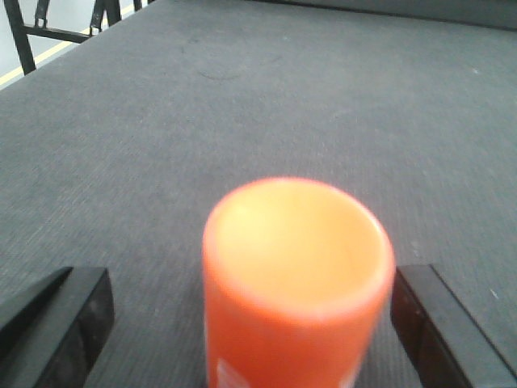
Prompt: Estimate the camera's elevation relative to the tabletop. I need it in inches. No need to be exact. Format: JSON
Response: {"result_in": 6}

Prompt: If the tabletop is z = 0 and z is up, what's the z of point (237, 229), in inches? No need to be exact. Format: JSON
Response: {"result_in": 3}

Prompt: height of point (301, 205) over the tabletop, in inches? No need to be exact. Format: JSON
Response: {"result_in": 3}

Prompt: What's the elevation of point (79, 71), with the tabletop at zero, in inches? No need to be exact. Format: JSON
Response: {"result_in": 0}

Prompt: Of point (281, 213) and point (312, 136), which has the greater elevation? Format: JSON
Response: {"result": "point (281, 213)"}

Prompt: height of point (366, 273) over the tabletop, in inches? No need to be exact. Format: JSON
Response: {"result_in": 3}

